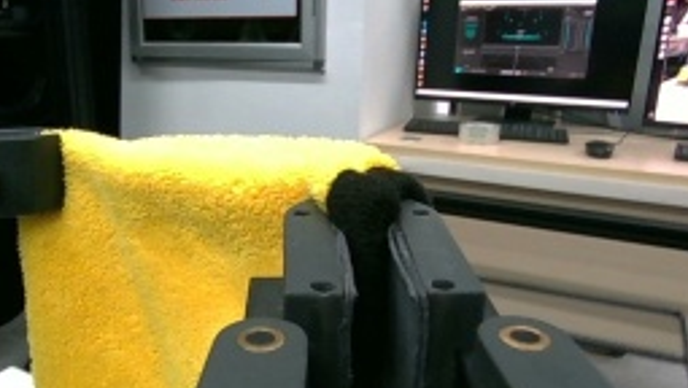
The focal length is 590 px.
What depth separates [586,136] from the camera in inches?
65.33

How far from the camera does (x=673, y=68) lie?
60.93 inches

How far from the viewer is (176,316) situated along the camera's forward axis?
0.498 ft

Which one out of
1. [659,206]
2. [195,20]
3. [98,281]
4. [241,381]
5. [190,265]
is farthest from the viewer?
[195,20]

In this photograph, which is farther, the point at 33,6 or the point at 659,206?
the point at 33,6

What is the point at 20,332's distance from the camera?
1879 mm

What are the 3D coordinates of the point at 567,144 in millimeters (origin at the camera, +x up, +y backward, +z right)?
(129, -1564, 577)

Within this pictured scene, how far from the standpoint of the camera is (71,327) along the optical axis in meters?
0.18

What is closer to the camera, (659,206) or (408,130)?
(659,206)

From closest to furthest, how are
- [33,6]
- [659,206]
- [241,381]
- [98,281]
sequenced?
[241,381]
[98,281]
[659,206]
[33,6]

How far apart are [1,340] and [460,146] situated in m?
1.58

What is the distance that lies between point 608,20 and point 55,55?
1.46 meters

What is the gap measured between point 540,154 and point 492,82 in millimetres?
422

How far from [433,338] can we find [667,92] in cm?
172.3

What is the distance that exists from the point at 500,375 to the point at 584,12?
177.9 cm

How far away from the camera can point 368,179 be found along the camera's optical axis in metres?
0.10

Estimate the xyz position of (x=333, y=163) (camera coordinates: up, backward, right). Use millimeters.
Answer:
(6, -108, -2)

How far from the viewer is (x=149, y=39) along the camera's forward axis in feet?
5.64

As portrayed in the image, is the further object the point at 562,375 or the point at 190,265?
the point at 190,265

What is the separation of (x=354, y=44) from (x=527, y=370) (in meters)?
1.47

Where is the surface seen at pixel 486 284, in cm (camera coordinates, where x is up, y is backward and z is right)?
(-23.1, -151.9, 36.1)

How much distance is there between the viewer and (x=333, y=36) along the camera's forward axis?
1.49m

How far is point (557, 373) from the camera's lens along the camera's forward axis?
64 millimetres
